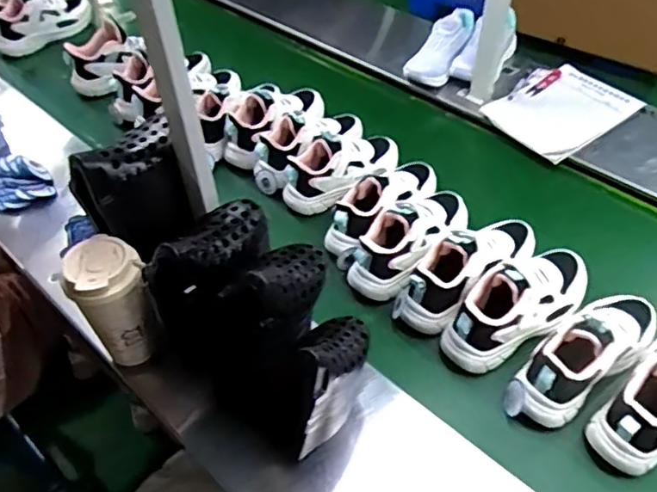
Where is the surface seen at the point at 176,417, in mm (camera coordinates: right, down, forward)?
(-225, 255, 862)

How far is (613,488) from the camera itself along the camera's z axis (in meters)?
0.690

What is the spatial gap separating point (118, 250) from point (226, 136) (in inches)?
17.41

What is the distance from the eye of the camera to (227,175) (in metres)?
1.092

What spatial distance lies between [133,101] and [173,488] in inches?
32.77

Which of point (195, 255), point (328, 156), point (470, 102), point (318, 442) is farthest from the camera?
point (470, 102)

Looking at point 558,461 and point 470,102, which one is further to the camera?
point 470,102

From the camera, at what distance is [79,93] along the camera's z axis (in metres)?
1.328

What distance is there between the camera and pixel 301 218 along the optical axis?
999 mm

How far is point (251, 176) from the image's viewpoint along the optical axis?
107.1cm

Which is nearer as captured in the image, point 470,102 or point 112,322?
point 112,322

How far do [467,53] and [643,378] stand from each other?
0.773m

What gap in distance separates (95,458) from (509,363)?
52.36 inches

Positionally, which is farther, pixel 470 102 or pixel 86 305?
pixel 470 102

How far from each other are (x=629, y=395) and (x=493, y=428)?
0.603 feet

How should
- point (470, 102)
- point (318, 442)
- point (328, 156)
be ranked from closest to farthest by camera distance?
point (318, 442) → point (328, 156) → point (470, 102)

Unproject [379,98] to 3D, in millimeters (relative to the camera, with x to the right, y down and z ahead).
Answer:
(107, -311, 1219)

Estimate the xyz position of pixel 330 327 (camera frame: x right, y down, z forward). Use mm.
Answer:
(2, 92, 656)

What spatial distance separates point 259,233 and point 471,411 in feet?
1.257

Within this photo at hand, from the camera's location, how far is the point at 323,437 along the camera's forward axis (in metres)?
0.683

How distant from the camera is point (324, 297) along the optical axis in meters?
0.897

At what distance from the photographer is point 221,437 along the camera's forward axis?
2.691 feet

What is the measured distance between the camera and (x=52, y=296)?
0.896 metres
